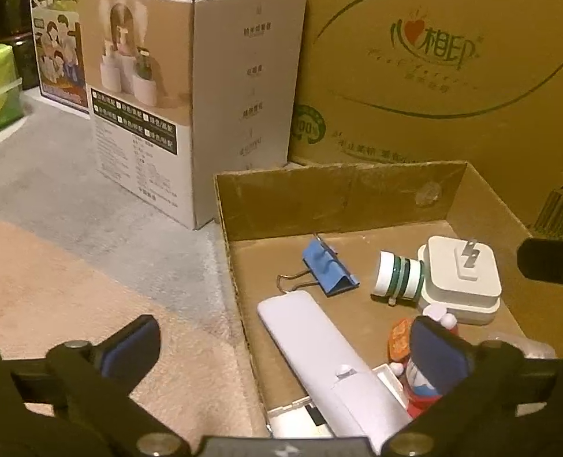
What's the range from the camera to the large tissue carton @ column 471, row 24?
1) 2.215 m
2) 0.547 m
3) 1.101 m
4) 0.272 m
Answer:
4) 0.272 m
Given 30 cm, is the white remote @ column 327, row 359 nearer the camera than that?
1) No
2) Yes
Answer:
2) Yes
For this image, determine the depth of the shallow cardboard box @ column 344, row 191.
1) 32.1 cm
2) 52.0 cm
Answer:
1) 32.1 cm
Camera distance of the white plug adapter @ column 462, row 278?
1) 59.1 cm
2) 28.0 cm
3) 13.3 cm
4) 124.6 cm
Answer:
2) 28.0 cm
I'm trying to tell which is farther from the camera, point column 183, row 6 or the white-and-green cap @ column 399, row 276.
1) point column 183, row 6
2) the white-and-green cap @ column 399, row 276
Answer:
2) the white-and-green cap @ column 399, row 276
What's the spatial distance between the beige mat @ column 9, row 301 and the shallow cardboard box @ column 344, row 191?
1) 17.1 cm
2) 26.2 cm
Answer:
2) 26.2 cm
